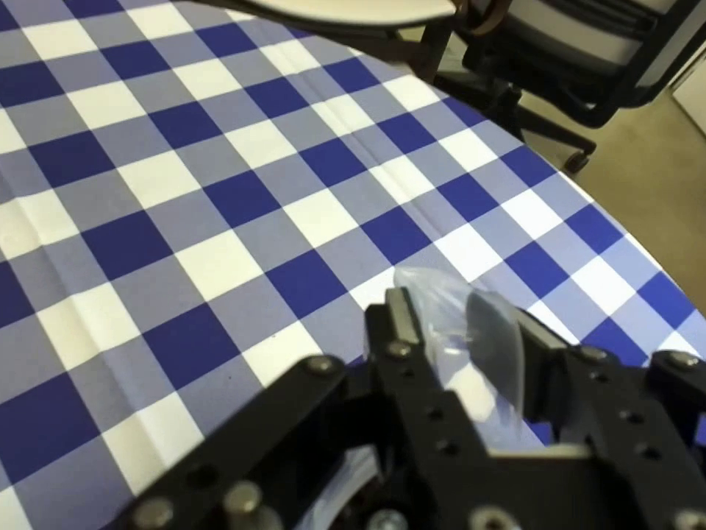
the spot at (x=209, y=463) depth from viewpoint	3.6 inches
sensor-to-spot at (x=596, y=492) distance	3.3 inches
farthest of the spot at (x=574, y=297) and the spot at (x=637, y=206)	The spot at (x=637, y=206)
